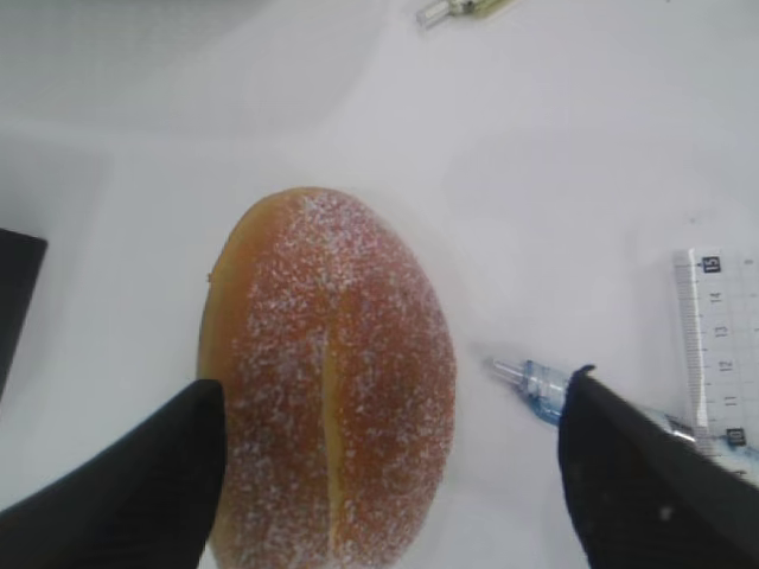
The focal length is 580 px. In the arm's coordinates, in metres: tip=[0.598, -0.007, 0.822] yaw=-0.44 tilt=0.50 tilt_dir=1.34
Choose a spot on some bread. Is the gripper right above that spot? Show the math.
Bread: at (333, 381)
Where the gripper would land: (396, 410)
Offset right in the picture ≈ -0.013 m
Offset up in the picture ≈ 0.007 m
Picture right, in the arm's axes = (cos(yaw), sin(yaw)) = (cos(-0.44), sin(-0.44)) = (0.905, -0.426)
Picture up, in the arm's axes = (-sin(yaw), cos(yaw)) = (0.426, 0.905)
Move = offset right · picture right + offset up · picture up = -0.013 · (0.905, -0.426) + 0.007 · (0.426, 0.905) = (-0.009, 0.012) m
Target = tip + move = (0.598, -0.007) + (-0.009, 0.012) = (0.589, 0.005) m
Length of the move = √((-0.009)² + 0.012²) = 0.015 m
Lined up (within 0.02 m)? 0.015 < 0.02, so yes
